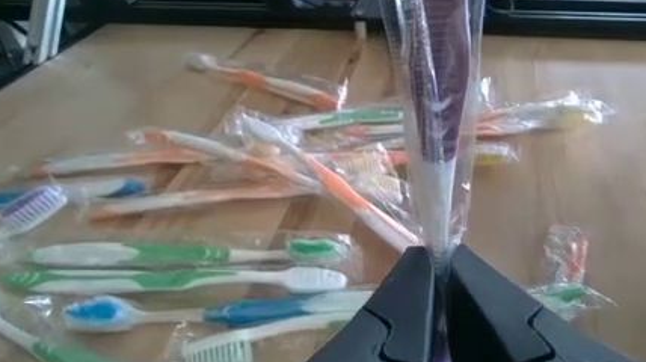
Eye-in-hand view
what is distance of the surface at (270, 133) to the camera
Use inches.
12.7 inches.
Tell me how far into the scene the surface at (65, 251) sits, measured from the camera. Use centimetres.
29.6 centimetres.
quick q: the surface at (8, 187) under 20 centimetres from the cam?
No.
